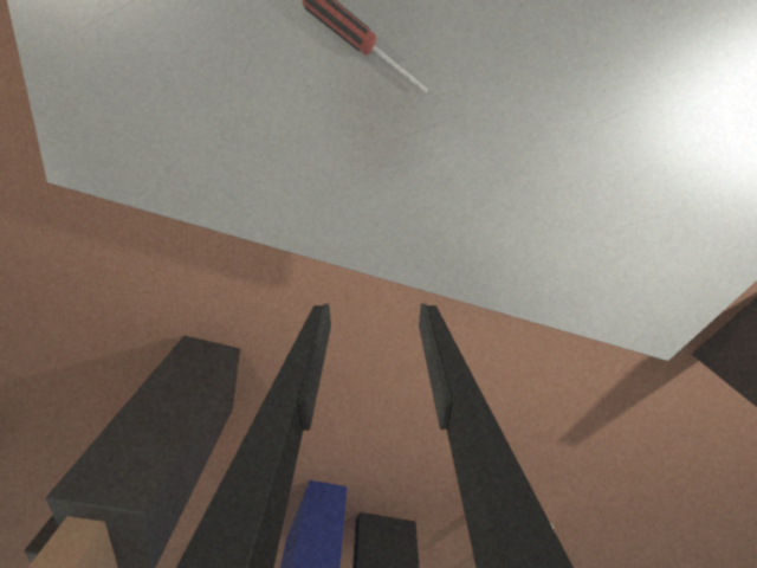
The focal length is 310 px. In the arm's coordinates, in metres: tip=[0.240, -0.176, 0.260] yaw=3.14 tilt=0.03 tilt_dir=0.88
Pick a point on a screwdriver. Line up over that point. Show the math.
Screwdriver: at (350, 30)
Going straight down, the gripper lands at: (379, 162)
Offset right in the picture ≈ -0.028 m
Offset up in the picture ≈ 0.115 m
Picture right, in the arm's axes = (cos(yaw), sin(yaw)) = (cos(3.14), sin(3.14)) = (-1.000, 0.002)
Picture up, in the arm's axes = (-sin(yaw), cos(yaw)) = (-0.002, -1.000)
Move = offset right × picture right + offset up × picture up = -0.028 × (-1.000, 0.002) + 0.115 × (-0.002, -1.000) = (0.028, -0.115) m
Goal = tip + move = (0.240, -0.176) + (0.028, -0.115) = (0.268, -0.291) m
Distance to move = √(0.028² + (-0.115)²) = 0.118 m
Lined up before moving (within 0.02 m)? 0.118 ≥ 0.02, so no
